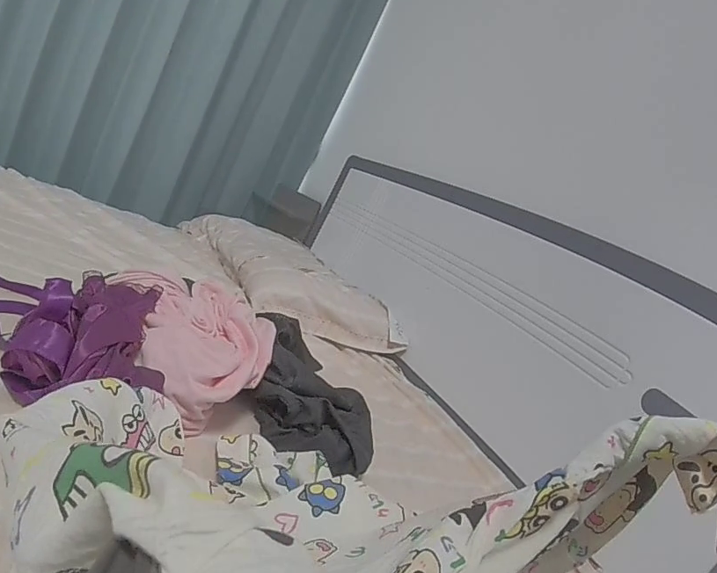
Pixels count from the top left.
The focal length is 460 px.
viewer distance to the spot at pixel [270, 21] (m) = 1.57
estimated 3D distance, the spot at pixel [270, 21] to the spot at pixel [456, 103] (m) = 0.79
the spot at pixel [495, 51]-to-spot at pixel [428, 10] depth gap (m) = 0.30
